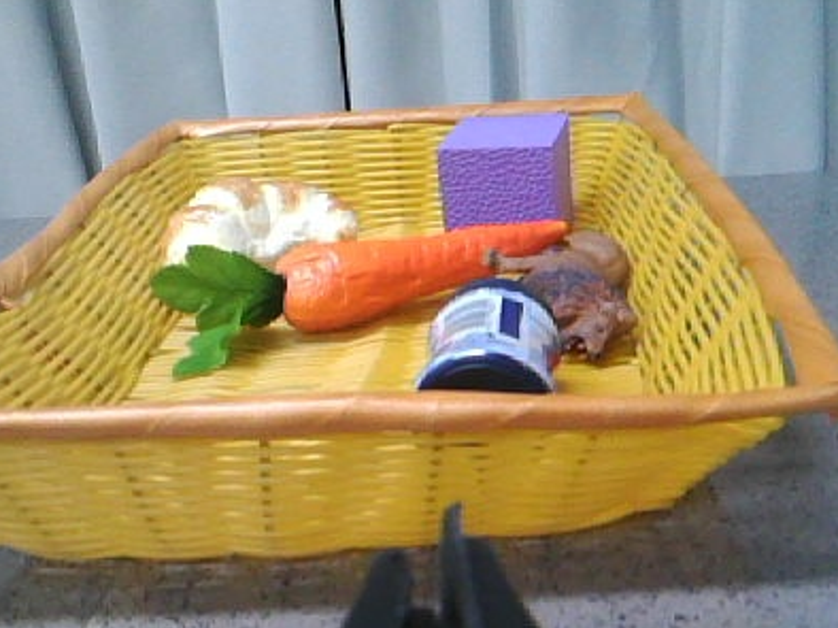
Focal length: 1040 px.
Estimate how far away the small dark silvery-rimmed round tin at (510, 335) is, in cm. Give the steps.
Actual size: about 4.4 cm
Edge pixels: (430, 332), (557, 337)
Apparent size = sqrt((557 - 430)^2 + (337 - 332)^2) = 127 px
Depth = focal length * actual size / apparent size = 1040 * 4.4 / 127 = 36.0 cm
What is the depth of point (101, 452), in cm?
27.0
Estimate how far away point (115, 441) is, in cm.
26.6
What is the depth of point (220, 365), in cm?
45.2
